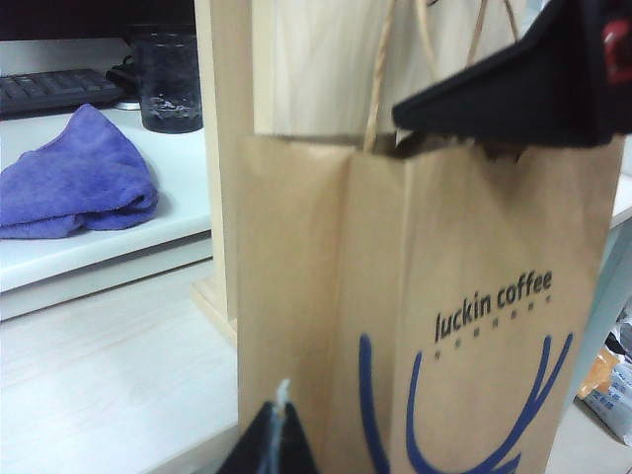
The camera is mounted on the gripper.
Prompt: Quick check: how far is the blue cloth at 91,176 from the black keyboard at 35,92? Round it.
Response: 28cm.

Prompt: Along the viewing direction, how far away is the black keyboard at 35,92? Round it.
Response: 53cm.

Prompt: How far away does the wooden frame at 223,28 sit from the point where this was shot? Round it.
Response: 23cm.

